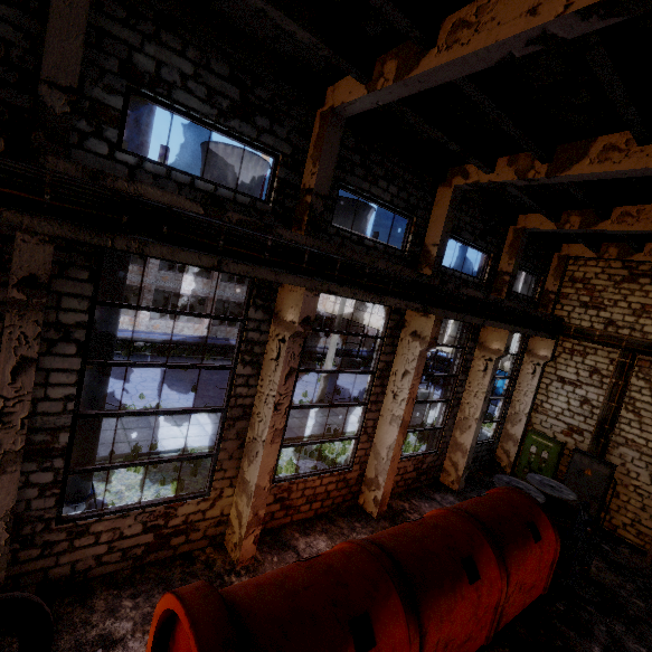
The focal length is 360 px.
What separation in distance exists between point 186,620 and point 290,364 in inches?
173

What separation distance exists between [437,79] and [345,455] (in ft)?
45.8

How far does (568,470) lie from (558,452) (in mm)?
701

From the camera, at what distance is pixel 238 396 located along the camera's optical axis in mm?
8001

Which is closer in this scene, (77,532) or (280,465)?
(77,532)

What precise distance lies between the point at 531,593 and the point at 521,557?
5.21ft

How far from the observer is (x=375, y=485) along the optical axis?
1107 cm

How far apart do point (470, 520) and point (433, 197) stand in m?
8.37

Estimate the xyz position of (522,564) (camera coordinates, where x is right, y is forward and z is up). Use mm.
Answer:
(4430, 8333, -5369)

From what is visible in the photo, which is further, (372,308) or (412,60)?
(372,308)

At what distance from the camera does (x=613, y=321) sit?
14.5 m

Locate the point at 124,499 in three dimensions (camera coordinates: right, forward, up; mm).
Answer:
(-5631, 9927, -4834)

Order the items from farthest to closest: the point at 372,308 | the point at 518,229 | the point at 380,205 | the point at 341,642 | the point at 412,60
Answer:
the point at 372,308, the point at 518,229, the point at 380,205, the point at 412,60, the point at 341,642

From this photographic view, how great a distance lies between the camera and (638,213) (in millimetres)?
10480

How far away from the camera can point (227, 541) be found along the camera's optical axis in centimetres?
856

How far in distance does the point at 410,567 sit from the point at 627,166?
28.3 ft

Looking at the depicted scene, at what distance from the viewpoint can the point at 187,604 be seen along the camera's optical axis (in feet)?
15.0

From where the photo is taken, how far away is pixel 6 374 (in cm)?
478

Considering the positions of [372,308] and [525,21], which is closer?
[525,21]

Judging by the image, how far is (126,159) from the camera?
5690 mm

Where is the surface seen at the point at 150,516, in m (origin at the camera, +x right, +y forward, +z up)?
(-3.65, 7.40, -3.94)

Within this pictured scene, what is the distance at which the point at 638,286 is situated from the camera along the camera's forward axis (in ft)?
46.0

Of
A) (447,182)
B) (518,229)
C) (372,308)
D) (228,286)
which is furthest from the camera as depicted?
(372,308)
